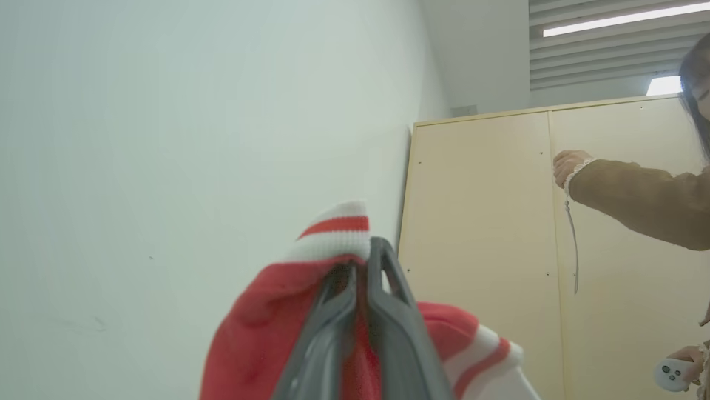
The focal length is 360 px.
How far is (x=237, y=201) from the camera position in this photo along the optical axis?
2.246ft

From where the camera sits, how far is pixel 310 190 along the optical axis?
90.7 centimetres

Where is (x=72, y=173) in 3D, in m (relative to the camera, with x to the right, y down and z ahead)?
(-0.358, -0.034, 0.449)

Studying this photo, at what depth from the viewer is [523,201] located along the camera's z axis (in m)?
1.236

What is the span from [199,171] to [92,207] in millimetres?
181

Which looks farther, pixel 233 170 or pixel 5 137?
pixel 233 170

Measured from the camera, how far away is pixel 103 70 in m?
0.494

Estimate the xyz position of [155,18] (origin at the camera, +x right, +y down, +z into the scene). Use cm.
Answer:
(-30.2, -27.6, 56.3)

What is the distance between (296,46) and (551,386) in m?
1.133

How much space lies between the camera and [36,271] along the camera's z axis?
40.5 centimetres

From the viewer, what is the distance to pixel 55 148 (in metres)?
0.435

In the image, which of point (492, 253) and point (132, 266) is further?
point (492, 253)

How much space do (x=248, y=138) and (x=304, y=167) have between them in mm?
190

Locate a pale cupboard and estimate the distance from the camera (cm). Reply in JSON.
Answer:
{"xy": [489, 255], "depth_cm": 118.8}

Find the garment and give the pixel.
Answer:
(252, 342)

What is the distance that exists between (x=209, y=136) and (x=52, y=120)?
0.237 m

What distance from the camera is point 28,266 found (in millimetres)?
399

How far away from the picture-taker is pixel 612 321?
38.20 inches

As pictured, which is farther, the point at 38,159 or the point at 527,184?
the point at 527,184
